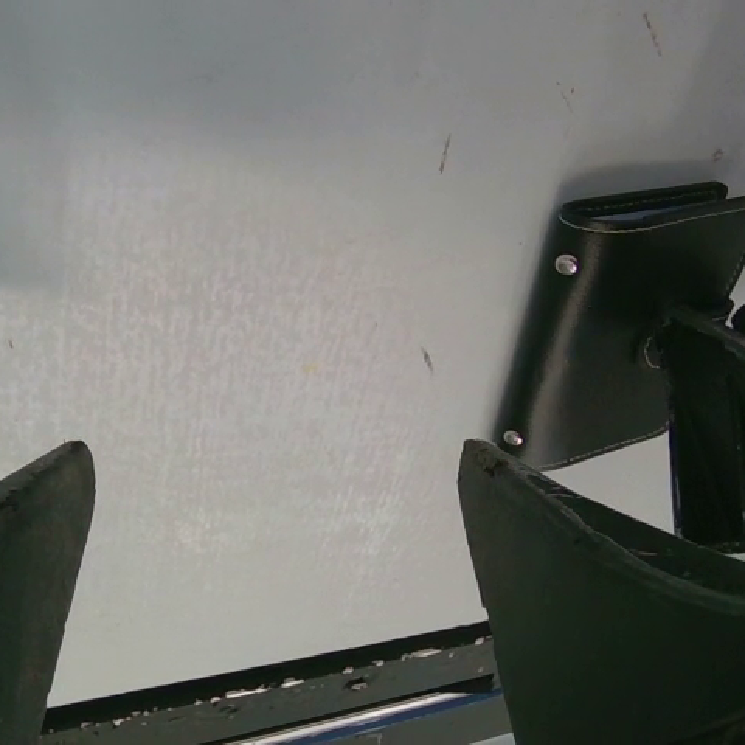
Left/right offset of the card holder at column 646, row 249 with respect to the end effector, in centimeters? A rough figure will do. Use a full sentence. Compared with the fingertips, the card holder at column 646, row 249 sits off to the side by 12 cm right.
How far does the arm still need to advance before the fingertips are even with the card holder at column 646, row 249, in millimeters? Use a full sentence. The approach depth from the fingertips to the card holder at column 646, row 249 is about 81 mm.
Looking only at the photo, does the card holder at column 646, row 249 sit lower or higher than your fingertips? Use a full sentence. The card holder at column 646, row 249 is higher in the photo.
